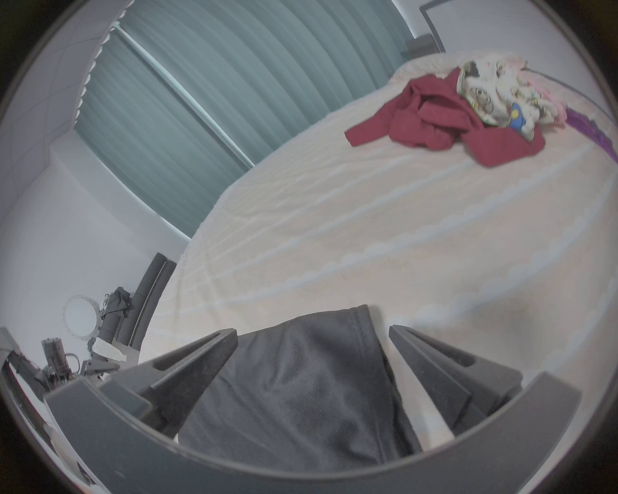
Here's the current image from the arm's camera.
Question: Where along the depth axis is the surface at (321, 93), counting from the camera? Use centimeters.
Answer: About 100 centimeters

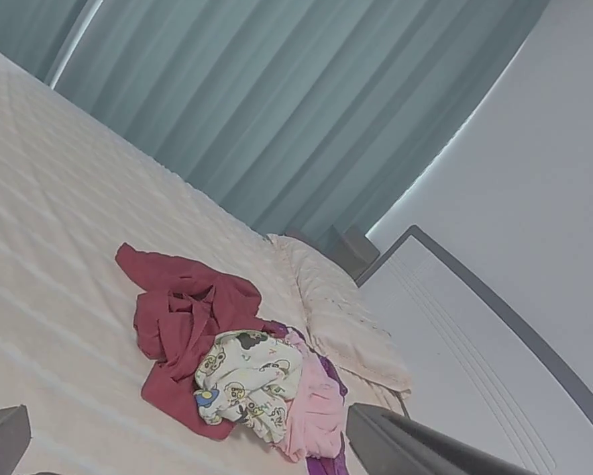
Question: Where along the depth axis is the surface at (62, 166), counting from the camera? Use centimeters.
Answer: About 71 centimeters

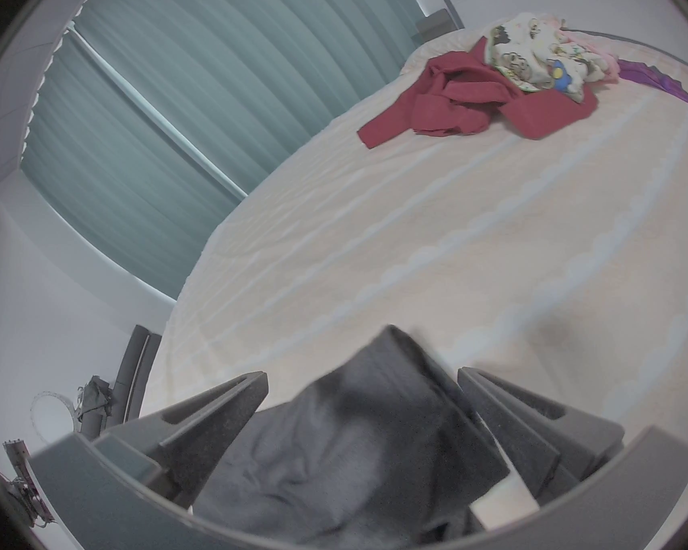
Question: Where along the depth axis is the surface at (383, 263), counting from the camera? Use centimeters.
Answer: About 19 centimeters

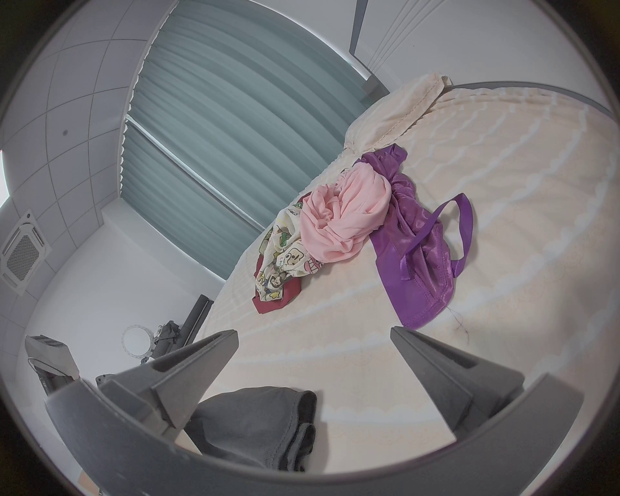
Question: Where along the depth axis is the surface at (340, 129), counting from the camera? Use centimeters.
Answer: About 121 centimeters

